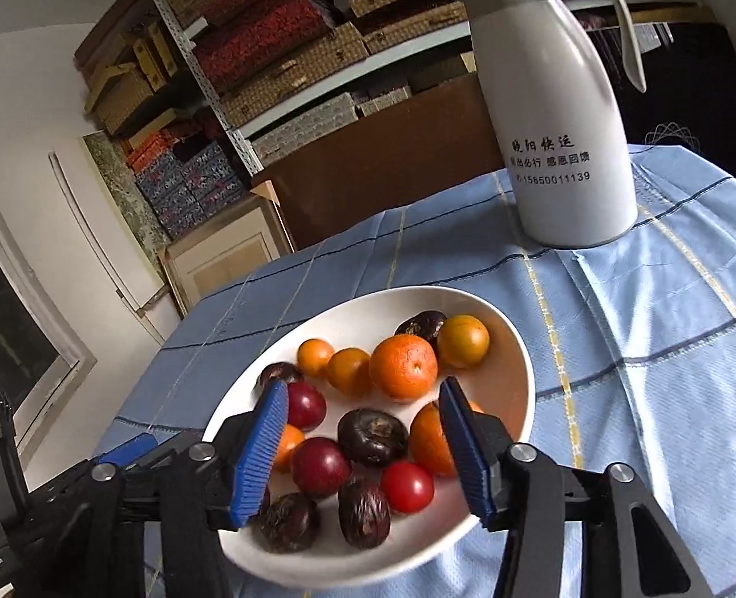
Determine whether the point at 251,554 is positioned farther from the camera than the point at 169,319. (yes/no)
no
Determine whether the point at 469,437 is positioned farther from the camera than the point at 389,142. (yes/no)
no
Determine whether the point at 243,262 is positioned farther from the camera than the point at 478,230. (yes/no)
yes
